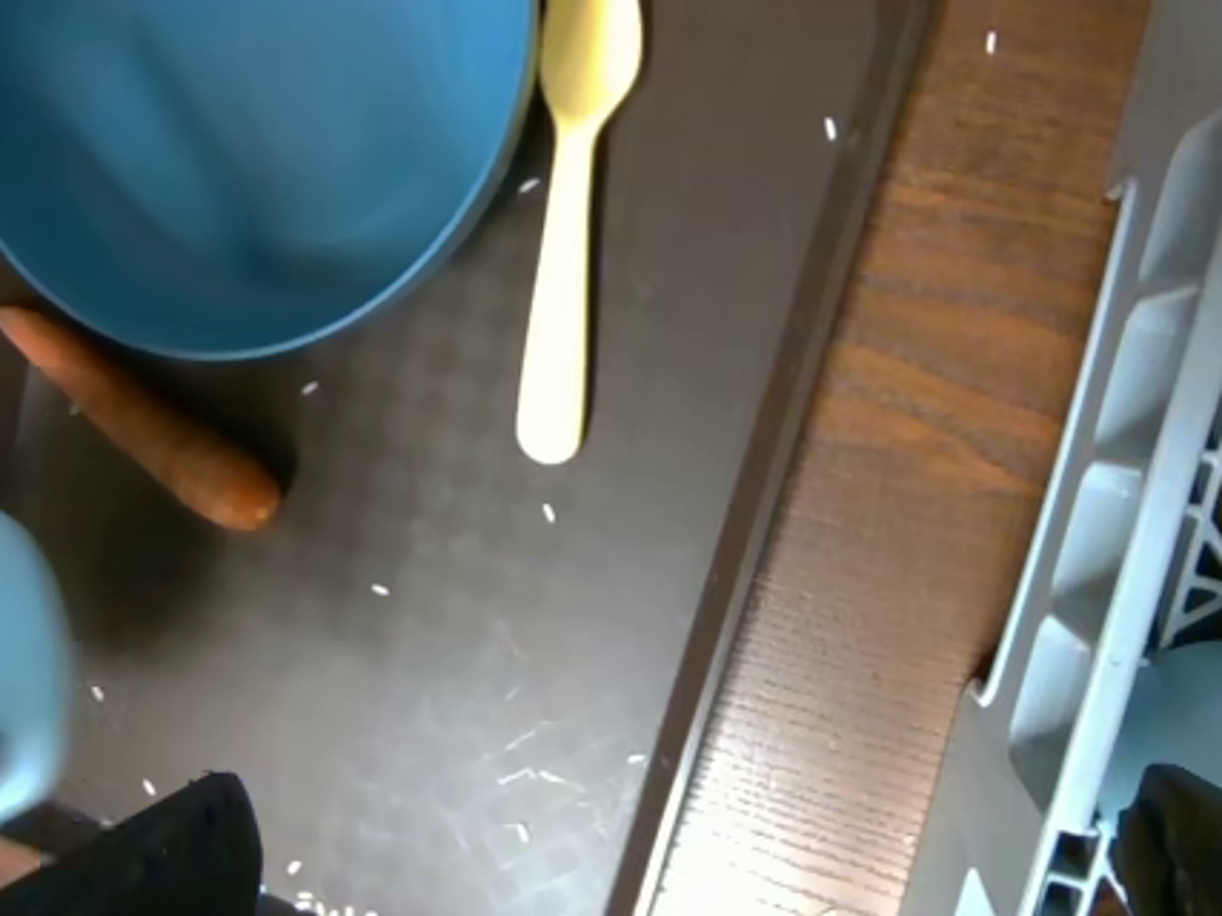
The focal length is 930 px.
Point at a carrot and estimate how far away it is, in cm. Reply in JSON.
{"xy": [141, 430], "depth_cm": 31.8}
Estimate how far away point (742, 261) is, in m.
0.294
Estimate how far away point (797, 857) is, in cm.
31.5
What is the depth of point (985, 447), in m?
0.288
